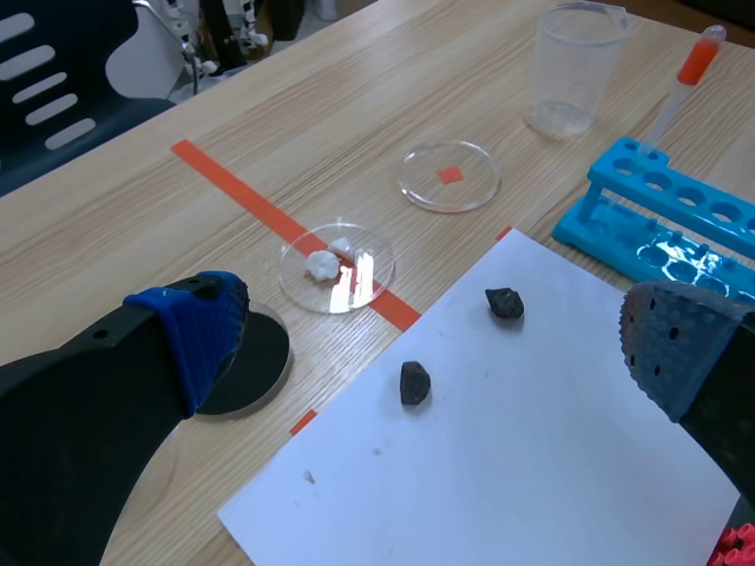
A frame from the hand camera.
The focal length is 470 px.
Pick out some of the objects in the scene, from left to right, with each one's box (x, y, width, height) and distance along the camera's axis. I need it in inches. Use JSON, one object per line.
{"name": "dark blue chair", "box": [0, 0, 173, 197], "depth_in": 36.3}
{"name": "black round disc", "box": [197, 311, 96, 106], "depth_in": 12.3}
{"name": "white paper sheet", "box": [219, 231, 518, 335], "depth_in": 11.4}
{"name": "clear petri dish", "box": [277, 223, 117, 91], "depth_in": 14.1}
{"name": "white chunk", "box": [304, 250, 36, 32], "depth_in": 14.0}
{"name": "white chunk", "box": [328, 237, 26, 24], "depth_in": 14.5}
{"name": "clear petri dish", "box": [396, 140, 104, 73], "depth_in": 16.7}
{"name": "black rock", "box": [400, 361, 31, 45], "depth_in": 11.6}
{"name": "red plastic object", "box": [438, 166, 26, 18], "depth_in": 16.8}
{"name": "black rock", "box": [485, 288, 39, 30], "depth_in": 12.7}
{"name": "clear plastic cup", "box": [528, 1, 102, 135], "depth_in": 14.8}
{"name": "blue test tube rack", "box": [553, 138, 202, 166], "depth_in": 13.9}
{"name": "plastic dropper", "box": [638, 25, 89, 132], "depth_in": 9.9}
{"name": "red plastic object", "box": [677, 39, 41, 47], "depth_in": 9.9}
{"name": "red plastic object", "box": [716, 528, 24, 25], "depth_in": 9.7}

